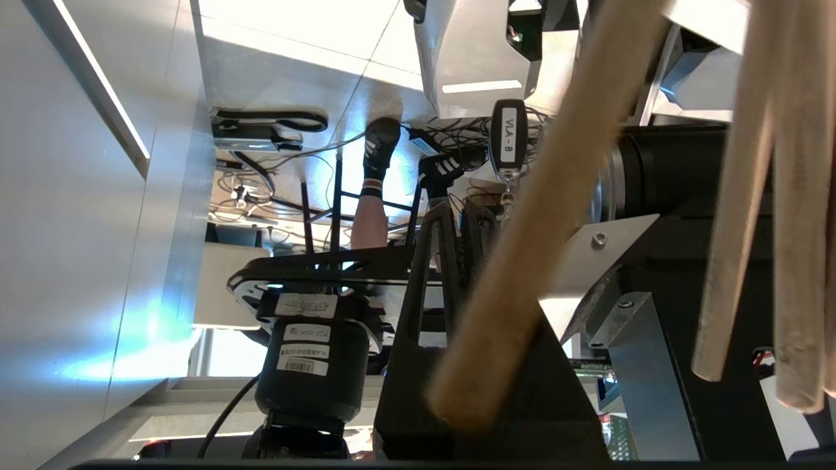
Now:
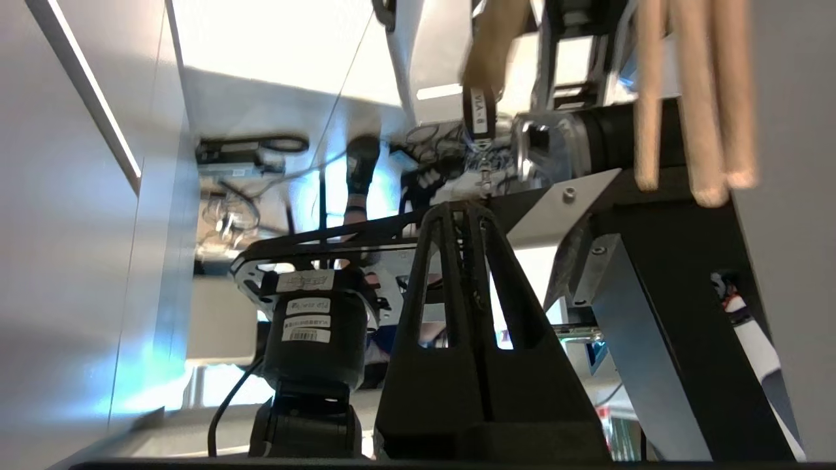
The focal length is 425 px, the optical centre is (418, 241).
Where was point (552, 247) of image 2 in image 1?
[577, 298]
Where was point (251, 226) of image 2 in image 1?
[266, 198]
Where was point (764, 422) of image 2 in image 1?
out of view
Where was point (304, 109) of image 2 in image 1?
[325, 88]
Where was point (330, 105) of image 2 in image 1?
[352, 85]
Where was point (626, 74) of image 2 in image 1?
[667, 84]
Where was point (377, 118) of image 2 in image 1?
[399, 101]
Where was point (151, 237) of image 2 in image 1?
[159, 217]
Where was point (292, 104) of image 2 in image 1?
[313, 82]
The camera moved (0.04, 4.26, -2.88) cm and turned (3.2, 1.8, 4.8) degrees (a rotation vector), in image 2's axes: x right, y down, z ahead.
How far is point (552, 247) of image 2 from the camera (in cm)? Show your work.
Same point in image 1: (577, 298)
Lens distortion: small
Corrected for the turn = (577, 298) rotated by (-3.2, -1.8, -4.8) degrees = (568, 309)
Shift in y = 309 - 247 = 62 px
Pixels from centre = 309 - 241 = 68 px
Depth = (focal length * move down - pixels from centre * move ahead) / shift = (425 * 4.26 - 68 * (-2.88)) / 62 = (1810.5 - (-195.84)) / 62 = 2006.34 / 62 = 32.4 cm
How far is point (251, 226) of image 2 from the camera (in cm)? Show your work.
Same point in image 1: (266, 198)
Lens distortion: small
Corrected for the turn = (266, 198) rotated by (-3.2, -1.8, -4.8) degrees = (249, 235)
Shift in y = 235 - 226 = 9 px, too small to triangulate
Depth by eye ≈ 207.0 cm
